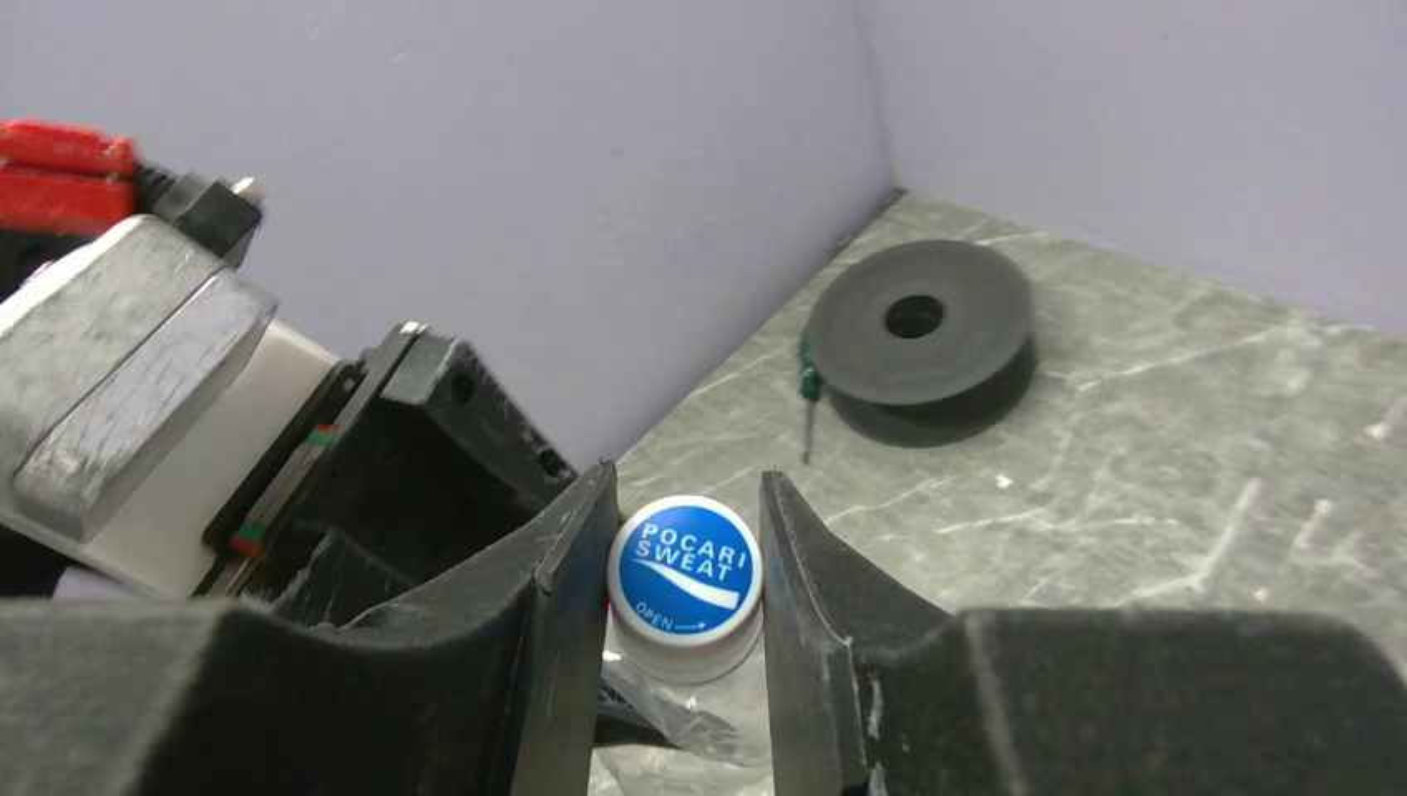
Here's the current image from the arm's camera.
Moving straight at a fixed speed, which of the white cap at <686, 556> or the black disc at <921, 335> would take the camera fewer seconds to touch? the white cap
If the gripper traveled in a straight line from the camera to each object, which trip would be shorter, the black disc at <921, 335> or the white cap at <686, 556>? the white cap
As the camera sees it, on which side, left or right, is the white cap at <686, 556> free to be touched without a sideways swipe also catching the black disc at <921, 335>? left
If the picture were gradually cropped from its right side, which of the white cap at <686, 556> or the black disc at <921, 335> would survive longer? the white cap
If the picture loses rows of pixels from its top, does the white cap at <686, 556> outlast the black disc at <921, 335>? yes
